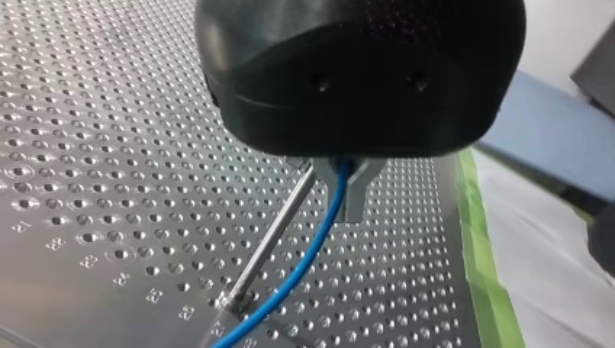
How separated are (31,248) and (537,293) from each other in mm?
474

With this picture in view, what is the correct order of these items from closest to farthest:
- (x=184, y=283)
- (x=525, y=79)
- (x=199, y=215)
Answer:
1. (x=184, y=283)
2. (x=199, y=215)
3. (x=525, y=79)

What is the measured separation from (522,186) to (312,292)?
2.020ft

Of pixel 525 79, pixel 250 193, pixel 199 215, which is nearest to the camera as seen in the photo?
pixel 199 215

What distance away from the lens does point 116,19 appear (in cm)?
49.9

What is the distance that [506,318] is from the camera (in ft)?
1.332

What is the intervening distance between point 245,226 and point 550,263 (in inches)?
18.09

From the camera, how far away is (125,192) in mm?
300

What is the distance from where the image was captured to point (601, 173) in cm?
92.7

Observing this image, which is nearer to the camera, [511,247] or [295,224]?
[295,224]

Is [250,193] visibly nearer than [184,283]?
No

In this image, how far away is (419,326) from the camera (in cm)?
33.5

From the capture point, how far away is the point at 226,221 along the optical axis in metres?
0.321

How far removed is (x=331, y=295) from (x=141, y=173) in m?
0.162

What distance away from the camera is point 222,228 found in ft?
1.030

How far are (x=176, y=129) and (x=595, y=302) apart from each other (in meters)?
0.551

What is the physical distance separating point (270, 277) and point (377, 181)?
234 millimetres

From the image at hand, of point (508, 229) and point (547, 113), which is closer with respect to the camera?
point (508, 229)

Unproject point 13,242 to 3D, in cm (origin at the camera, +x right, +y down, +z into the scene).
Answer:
(-15.5, 2.9, 22.9)

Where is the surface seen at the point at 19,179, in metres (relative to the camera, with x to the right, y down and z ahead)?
(-0.174, -0.005, 0.262)

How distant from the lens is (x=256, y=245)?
12.44 inches

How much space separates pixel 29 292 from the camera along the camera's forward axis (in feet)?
0.699

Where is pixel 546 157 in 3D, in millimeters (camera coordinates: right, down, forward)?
(474, -62, 897)
